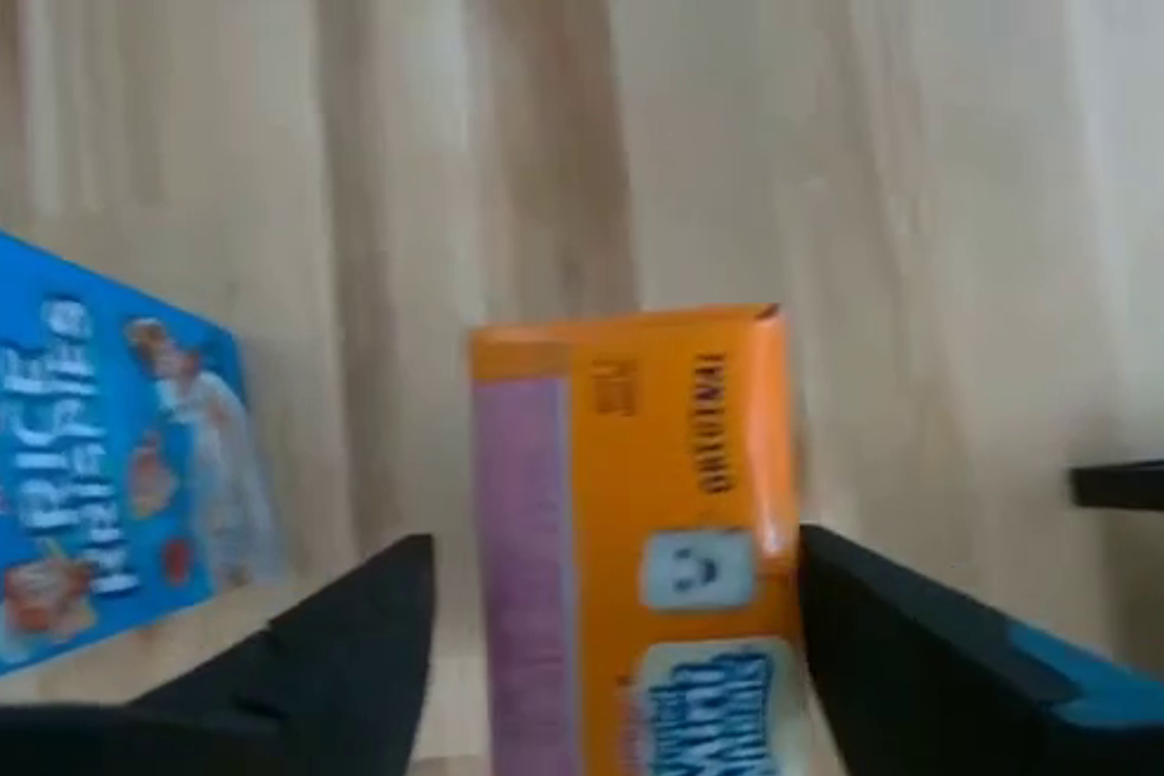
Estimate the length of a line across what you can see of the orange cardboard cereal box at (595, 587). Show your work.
Actual span ≈ 3.9 cm
Edge pixels: (486, 595), (795, 574)
Span in pixels = √((795 − 486)² + (595 − 574)²) = 310 px
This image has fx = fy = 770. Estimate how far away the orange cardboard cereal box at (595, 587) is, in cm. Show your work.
Distance = focal length × actual span / span in pixels = 770 × 3.9 / 310 = 9.7 cm
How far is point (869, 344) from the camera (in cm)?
22.2
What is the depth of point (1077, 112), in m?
0.224
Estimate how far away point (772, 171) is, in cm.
22.4
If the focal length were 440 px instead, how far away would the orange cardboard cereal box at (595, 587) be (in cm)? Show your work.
Distance = focal length × actual span / span in pixels = 440 × 3.9 / 310 = 5.5 cm
